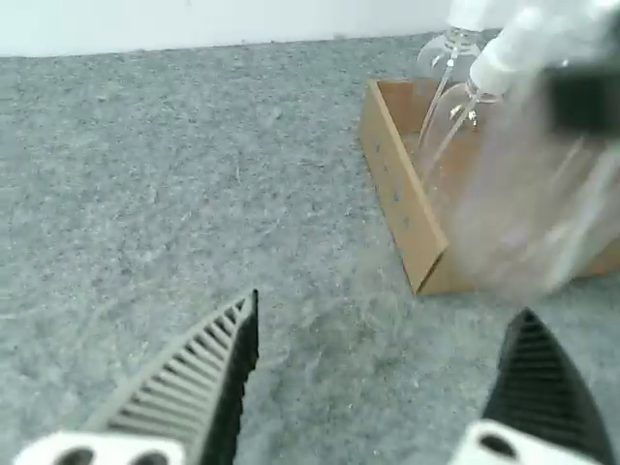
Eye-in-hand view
How far back from the lens is the box at (x=400, y=209)? In centimeters, please. No need to be exact. Answer: 30
How far back from the lens is the point at (x=312, y=341)? In centimeters, please. No need to be exact. Answer: 26
How far back from the lens is the point at (x=202, y=383)? In centimeters, please. No need to be exact. Answer: 9
How far back from the lens is the point at (x=145, y=373)? In centimeters, please. No need to be exact. Answer: 9
How far back from the lens is the point at (x=138, y=123)? In centimeters, please. No need to be exact. Answer: 37
How far back from the lens is the point at (x=27, y=80)? In centimeters, please. No need to be exact. Answer: 39
